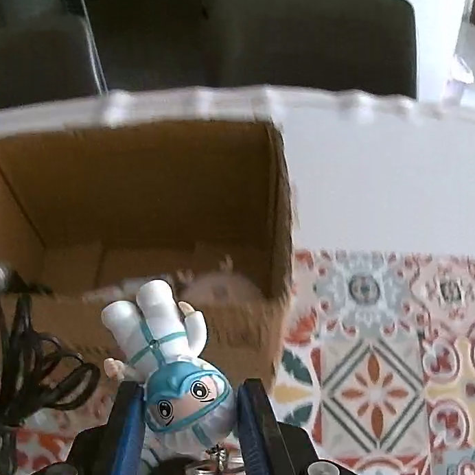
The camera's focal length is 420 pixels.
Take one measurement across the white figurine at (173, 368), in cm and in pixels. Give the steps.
True size ≈ 5.1 cm
Opposite edges: (120, 301), (226, 436)
Apparent size = √((226 − 120)² + (436 − 301)²) = 172 px
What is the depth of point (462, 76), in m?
1.386
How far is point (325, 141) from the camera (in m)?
0.482
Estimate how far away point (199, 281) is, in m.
0.341
